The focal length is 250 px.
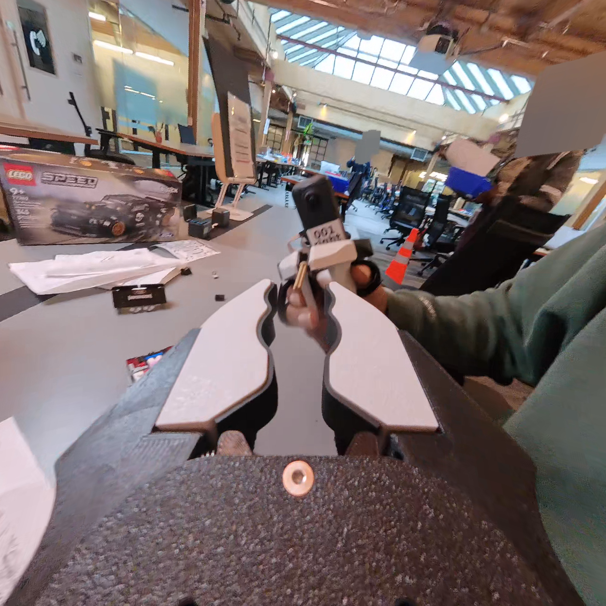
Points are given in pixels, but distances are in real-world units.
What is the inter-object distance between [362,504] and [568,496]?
0.748ft

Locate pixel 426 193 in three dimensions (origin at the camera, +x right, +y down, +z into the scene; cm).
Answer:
(193.5, -171.8, 397.1)

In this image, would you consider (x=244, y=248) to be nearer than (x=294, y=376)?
No

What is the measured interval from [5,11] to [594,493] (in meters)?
6.451

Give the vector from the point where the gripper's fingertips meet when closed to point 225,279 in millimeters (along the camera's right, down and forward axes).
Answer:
(-155, -39, 370)

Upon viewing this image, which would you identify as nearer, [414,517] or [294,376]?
[414,517]

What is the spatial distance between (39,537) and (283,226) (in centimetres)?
122.1

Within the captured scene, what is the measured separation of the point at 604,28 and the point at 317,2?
11.840 feet

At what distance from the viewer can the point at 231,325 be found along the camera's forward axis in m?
0.094

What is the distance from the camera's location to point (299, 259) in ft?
0.558

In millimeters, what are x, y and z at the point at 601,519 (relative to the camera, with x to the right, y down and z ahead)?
(178, 129, 152)

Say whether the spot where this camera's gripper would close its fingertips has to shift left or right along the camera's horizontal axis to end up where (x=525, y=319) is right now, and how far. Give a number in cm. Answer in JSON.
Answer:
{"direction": "right", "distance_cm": 27.0}

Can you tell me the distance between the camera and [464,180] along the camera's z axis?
3.297 feet

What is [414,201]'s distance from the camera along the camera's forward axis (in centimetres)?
415.5

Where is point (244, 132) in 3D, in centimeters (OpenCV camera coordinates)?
(-25.8, -75.8, 112.8)

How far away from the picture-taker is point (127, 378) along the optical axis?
0.268m

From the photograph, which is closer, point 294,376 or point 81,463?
point 81,463

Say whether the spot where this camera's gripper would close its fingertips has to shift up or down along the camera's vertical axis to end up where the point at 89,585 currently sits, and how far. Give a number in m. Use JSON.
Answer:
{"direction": "down", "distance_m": 0.051}

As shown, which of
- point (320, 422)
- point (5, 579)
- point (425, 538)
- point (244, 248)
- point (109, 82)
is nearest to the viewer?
point (425, 538)

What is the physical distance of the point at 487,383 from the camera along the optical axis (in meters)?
0.473

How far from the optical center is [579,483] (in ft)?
0.551

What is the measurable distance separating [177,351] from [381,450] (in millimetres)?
67

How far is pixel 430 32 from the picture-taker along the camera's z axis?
127.59 inches

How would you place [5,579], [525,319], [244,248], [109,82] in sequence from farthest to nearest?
1. [109,82]
2. [244,248]
3. [525,319]
4. [5,579]

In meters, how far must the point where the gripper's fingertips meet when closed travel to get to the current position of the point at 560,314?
0.283

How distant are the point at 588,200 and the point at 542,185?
5.534 metres

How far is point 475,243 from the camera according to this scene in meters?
0.800
